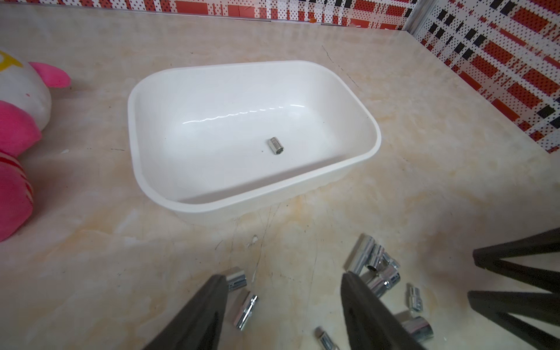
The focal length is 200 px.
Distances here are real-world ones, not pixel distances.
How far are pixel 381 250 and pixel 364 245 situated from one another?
1.8 centimetres

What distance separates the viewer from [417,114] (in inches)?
15.24

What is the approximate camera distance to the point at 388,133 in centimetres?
33.7

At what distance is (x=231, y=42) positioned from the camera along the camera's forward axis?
39.2cm

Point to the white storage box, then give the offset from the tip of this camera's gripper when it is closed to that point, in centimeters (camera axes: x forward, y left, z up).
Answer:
[133,121], offset (7.0, 12.6, 9.0)

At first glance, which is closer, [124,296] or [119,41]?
[124,296]

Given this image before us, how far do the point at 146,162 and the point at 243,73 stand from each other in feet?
0.498

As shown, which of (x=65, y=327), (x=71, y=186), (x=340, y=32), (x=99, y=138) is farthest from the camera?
(x=340, y=32)

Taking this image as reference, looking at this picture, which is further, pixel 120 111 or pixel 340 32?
pixel 340 32

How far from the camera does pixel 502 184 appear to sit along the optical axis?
326 mm

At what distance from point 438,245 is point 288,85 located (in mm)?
276

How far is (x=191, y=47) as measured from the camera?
0.357 meters

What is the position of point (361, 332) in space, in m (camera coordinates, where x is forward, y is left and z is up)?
(0.075, -0.030, -0.057)

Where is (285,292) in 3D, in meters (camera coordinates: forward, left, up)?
(0.182, -0.003, -0.103)

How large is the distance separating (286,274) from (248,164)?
12.4cm

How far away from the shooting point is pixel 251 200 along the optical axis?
159mm

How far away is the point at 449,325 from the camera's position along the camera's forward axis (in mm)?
194

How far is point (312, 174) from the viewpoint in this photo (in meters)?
0.175
